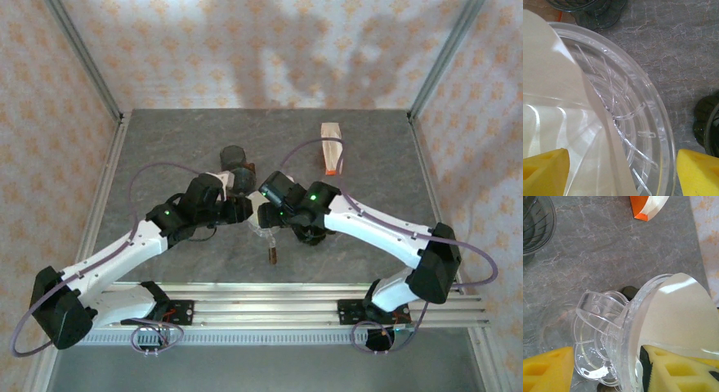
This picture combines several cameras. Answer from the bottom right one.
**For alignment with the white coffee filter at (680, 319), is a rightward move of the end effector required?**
yes

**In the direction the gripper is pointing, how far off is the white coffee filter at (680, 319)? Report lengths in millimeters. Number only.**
73

